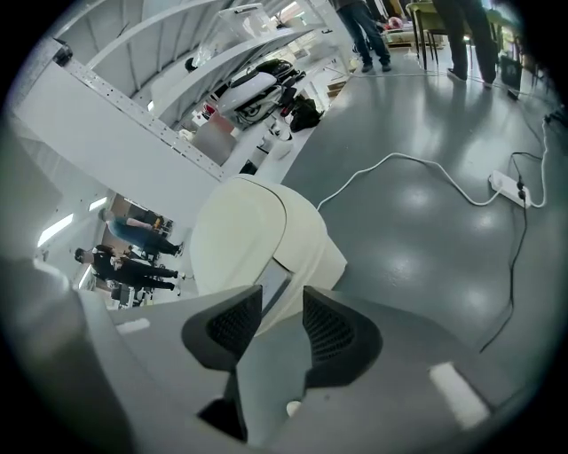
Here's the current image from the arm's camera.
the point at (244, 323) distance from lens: 3.0 inches.
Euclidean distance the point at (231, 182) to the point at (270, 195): 3.4 inches.
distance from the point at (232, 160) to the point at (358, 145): 25.3 inches.
